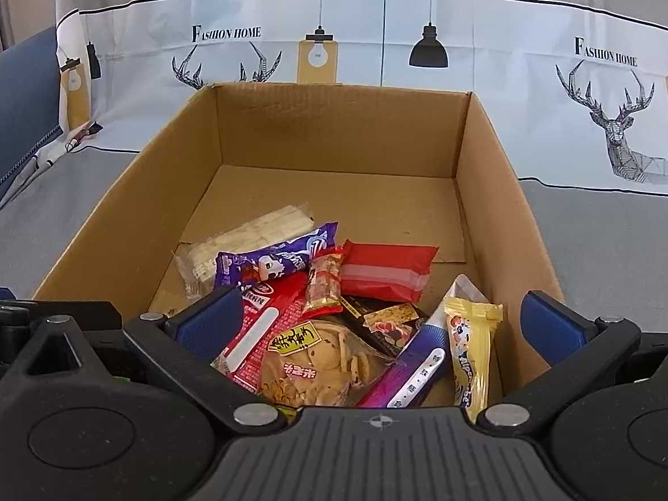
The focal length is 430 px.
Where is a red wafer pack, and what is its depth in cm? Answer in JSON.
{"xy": [394, 273], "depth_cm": 30.1}
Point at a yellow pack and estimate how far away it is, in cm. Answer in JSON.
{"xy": [470, 322], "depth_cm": 24.9}
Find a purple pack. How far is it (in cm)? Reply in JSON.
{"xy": [277, 260], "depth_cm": 30.2}
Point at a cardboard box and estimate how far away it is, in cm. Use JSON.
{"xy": [397, 165], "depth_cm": 45.9}
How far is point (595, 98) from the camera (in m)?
0.589
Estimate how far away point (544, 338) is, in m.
0.110
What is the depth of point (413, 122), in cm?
42.8
